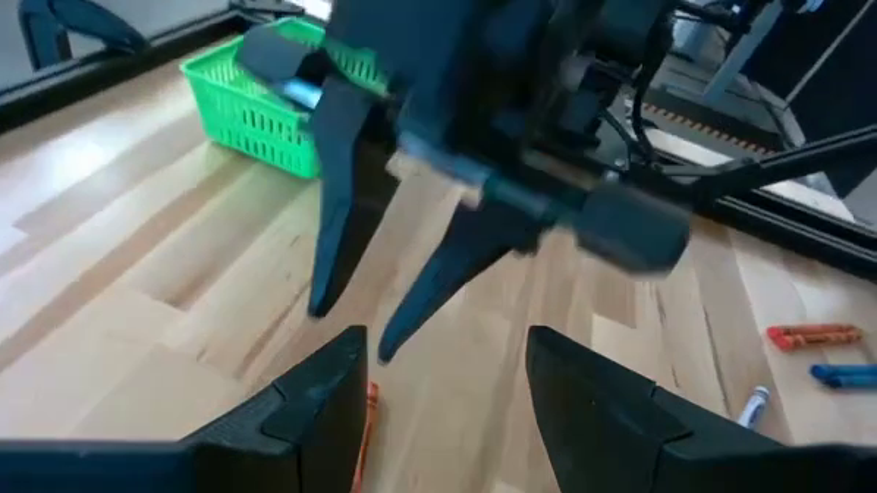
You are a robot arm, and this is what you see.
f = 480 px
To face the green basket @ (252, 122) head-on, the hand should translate 12.1 centimetres left and 3.8 centimetres up.
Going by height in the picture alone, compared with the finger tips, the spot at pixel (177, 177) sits higher.
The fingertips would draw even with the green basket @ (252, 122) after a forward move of 24.9 centimetres.
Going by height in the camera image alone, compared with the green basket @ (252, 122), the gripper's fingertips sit lower.
